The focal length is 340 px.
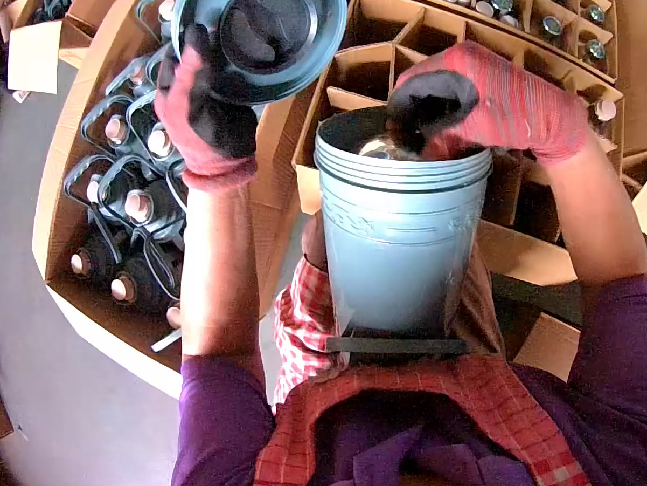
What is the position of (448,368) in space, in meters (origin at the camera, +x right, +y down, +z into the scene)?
(0.114, 0.119, 0.281)

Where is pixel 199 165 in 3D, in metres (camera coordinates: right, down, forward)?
(-0.093, -0.055, 0.232)

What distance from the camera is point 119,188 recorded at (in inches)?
22.27

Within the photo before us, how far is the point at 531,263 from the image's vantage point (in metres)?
0.57

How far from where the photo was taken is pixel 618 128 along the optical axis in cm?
43.4

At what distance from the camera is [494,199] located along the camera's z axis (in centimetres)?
49.9

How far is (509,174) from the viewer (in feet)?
1.50

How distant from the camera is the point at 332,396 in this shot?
0.24 meters

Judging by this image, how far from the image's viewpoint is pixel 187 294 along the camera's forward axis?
0.29 m

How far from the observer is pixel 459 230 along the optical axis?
0.21 m

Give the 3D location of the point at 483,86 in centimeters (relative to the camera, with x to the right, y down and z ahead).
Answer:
(9.7, -9.5, 17.2)

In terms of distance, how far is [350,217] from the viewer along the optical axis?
216 millimetres

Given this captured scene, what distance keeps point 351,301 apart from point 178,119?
197 mm

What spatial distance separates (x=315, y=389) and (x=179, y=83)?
10.34 inches

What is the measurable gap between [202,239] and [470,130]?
21.9 cm
